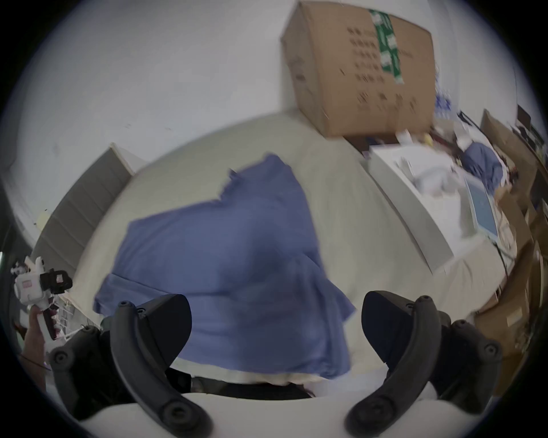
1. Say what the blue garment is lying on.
The blue garment is lying on a pale, cream-coloured surface.
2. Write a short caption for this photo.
A robot gripper's view of a workspace with fabric spread out in front of it.
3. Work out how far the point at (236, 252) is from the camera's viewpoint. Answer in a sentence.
From the viewpoint of this photo, the point at (236, 252) is 27.7 cm away.
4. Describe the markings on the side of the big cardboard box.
Rows of small dark printed marks
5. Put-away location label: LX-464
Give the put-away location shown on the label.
LX-464
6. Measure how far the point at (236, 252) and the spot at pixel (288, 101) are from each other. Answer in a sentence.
As the crow flies, the point at (236, 252) to the spot at pixel (288, 101) is 103.6 cm.
